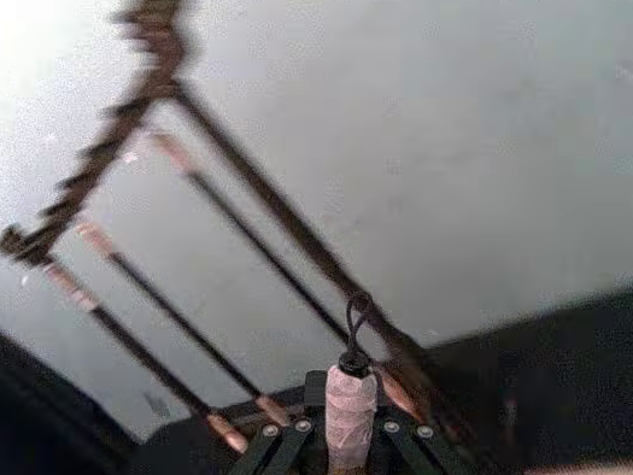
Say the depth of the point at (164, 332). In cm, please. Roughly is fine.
72 cm
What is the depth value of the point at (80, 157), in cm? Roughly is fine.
55 cm
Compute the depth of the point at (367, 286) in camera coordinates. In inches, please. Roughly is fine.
19 in
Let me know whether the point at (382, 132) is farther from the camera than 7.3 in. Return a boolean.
true
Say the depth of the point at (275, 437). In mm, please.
134 mm
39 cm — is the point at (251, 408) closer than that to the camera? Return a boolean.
false
